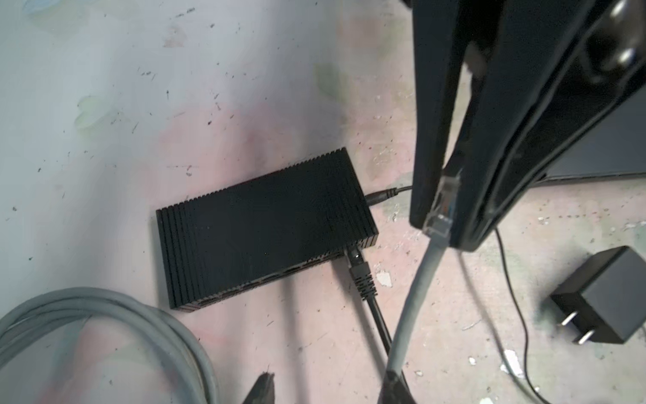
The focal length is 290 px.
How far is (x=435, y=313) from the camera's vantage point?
197 millimetres

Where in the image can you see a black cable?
(358, 276)

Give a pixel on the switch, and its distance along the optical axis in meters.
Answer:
[264, 227], 0.195 meters

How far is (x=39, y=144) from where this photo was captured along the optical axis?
25.7 centimetres

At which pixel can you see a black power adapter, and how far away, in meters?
(612, 293), 0.173 meters

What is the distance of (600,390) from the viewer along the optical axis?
0.178m

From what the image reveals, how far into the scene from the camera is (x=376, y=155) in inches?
9.52

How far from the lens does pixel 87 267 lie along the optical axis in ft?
0.712

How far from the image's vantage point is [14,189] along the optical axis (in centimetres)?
24.3

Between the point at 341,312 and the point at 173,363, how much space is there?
0.389 feet

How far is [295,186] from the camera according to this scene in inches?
8.09

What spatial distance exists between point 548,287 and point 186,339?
0.849ft

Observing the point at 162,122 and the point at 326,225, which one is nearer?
the point at 326,225

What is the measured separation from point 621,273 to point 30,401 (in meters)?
0.392

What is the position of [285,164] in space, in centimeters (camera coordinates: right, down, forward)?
(-3.2, -2.8, 24.2)

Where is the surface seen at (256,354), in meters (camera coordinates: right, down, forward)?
(-0.045, 0.097, 0.191)

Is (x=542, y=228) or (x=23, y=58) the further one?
(x=23, y=58)

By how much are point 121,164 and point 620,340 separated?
1.228 feet

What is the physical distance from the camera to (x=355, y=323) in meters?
0.196

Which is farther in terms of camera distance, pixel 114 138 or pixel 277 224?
pixel 114 138
